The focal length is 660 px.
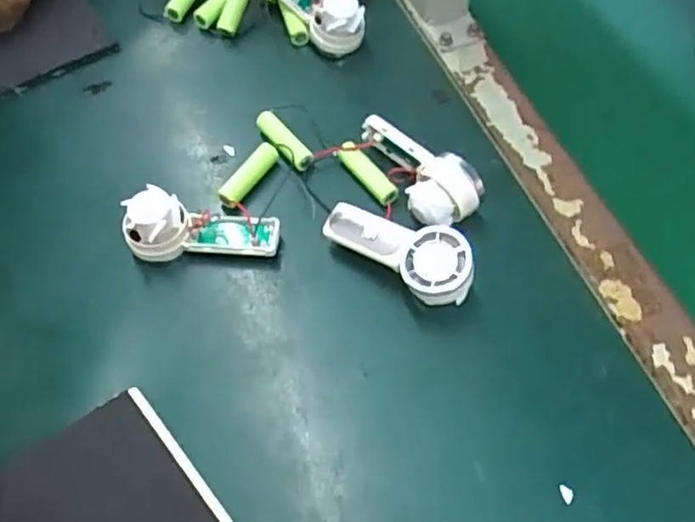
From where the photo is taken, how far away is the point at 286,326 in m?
0.389

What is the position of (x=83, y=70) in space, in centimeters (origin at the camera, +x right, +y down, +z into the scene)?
(-20.5, -14.8, 51.4)

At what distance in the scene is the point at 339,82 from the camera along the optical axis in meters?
0.502

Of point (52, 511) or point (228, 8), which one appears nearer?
point (52, 511)

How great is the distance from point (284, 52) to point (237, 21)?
5.1 cm

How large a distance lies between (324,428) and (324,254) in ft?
0.370

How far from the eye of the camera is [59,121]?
0.502 meters

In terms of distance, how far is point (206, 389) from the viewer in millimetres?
368

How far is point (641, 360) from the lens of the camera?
0.372 m

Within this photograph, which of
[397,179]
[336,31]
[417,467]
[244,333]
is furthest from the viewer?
[336,31]

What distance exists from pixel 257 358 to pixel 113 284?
0.107 m

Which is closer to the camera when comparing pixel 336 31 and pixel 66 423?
pixel 66 423

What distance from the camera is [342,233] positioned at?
40.2cm

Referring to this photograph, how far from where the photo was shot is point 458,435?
1.152ft

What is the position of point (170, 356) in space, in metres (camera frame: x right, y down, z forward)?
(-0.101, 0.055, 0.377)

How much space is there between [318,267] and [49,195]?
19.7 cm

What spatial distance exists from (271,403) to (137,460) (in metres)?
0.078

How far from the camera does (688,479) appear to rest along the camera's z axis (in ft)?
1.104

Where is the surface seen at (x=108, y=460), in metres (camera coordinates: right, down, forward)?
(-0.129, 0.108, 0.357)

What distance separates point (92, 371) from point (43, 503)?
0.237 feet

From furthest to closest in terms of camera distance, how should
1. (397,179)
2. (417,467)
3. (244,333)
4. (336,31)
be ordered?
(336,31) > (397,179) > (244,333) > (417,467)

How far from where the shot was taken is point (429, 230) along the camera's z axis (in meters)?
0.376

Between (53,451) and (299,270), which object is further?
(299,270)
